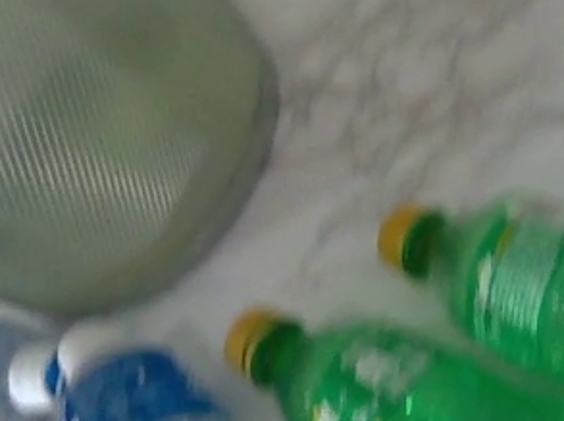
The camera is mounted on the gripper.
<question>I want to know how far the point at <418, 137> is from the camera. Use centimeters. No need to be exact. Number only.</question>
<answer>36</answer>
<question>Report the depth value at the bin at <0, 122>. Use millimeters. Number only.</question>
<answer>299</answer>
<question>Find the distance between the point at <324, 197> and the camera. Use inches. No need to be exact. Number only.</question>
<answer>15</answer>
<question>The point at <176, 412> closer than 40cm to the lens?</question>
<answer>Yep</answer>
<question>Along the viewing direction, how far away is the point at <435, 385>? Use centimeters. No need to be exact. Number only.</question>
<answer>24</answer>
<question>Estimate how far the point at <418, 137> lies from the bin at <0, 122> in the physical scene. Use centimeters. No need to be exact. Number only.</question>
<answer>18</answer>
